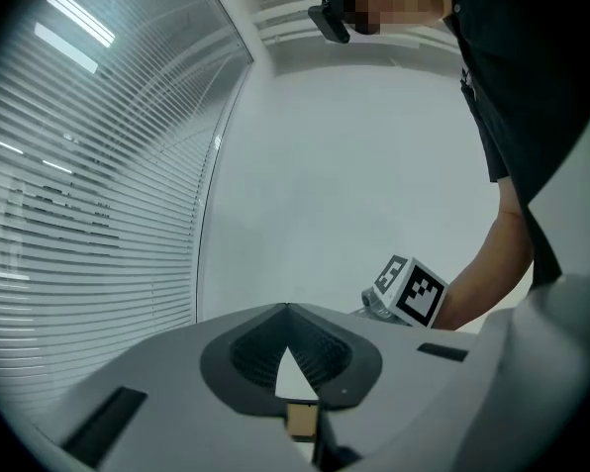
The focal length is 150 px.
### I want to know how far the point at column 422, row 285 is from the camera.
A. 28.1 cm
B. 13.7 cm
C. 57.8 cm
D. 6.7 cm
B.

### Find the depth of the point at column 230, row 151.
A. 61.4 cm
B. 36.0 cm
A.

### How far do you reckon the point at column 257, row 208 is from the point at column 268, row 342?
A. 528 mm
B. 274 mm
A.

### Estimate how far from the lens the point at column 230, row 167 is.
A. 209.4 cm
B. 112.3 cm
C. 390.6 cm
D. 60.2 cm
D.

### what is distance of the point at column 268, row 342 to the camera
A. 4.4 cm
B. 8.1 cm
B.

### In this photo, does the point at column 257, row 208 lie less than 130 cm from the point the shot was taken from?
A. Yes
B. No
A.

